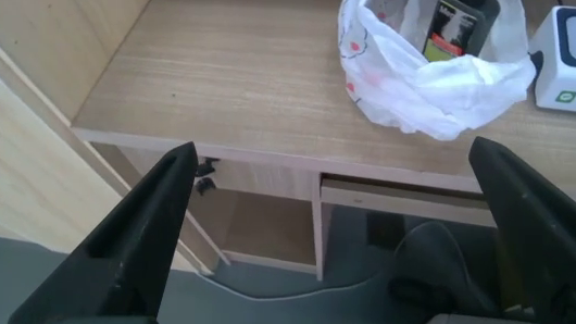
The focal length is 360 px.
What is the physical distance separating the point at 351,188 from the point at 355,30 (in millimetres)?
188

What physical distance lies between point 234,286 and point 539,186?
900 millimetres

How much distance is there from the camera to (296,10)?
495 millimetres

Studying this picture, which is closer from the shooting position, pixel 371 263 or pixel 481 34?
pixel 481 34

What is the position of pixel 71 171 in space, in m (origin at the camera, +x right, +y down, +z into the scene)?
(-0.288, 0.013, 0.473)

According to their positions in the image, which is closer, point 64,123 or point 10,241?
point 64,123

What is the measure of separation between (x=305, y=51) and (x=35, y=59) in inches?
11.42

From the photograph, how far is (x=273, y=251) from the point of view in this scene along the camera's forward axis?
33.55 inches

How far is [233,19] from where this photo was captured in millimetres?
491

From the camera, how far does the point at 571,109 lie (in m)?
0.378

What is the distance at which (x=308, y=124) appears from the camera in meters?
0.386

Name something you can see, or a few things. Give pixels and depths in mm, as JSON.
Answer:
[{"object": "white plastic shopping bag", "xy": [424, 90], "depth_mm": 273}, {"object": "dark pump bottle", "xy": [460, 20], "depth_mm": 354}]

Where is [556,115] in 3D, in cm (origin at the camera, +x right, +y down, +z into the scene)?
(29.9, -5.1, 38.4)

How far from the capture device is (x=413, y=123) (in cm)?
33.4

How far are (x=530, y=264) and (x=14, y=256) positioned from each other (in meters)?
1.307

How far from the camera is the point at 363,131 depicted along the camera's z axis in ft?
1.240

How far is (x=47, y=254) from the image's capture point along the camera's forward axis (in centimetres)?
103.5

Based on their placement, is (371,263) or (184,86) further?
(371,263)
